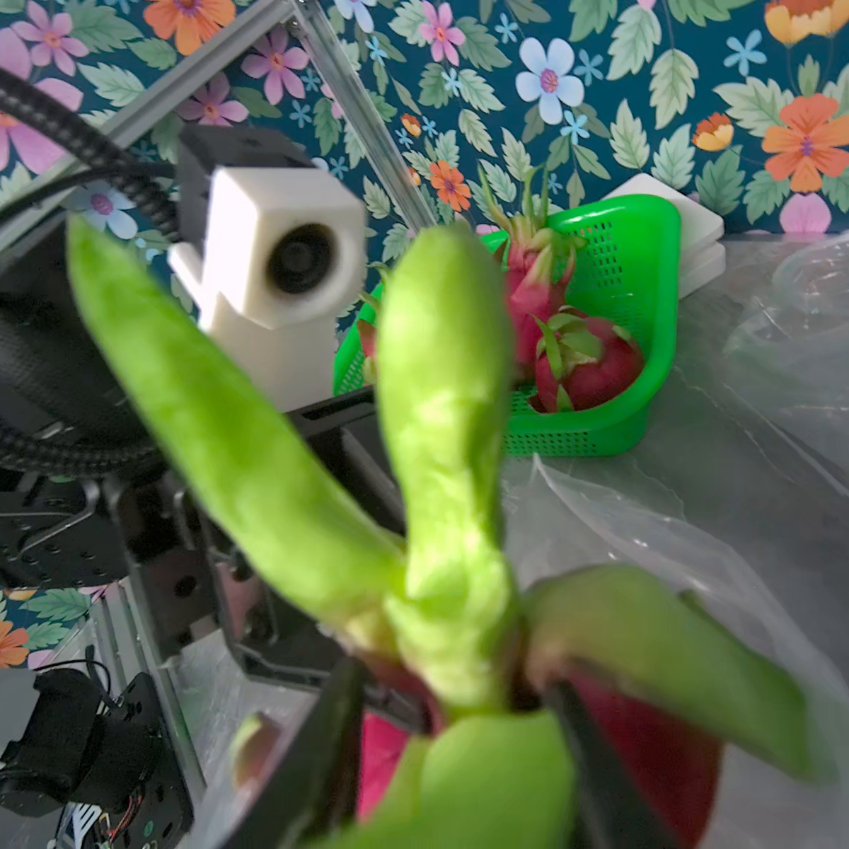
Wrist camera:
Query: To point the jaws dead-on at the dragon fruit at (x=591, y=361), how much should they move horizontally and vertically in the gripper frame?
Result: right: 11.3 cm; down: 3.5 cm
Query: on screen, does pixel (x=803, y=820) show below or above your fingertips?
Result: below
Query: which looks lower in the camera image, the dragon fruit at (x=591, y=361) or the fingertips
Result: the fingertips
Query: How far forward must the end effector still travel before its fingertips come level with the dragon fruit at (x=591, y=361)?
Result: 26.4 cm
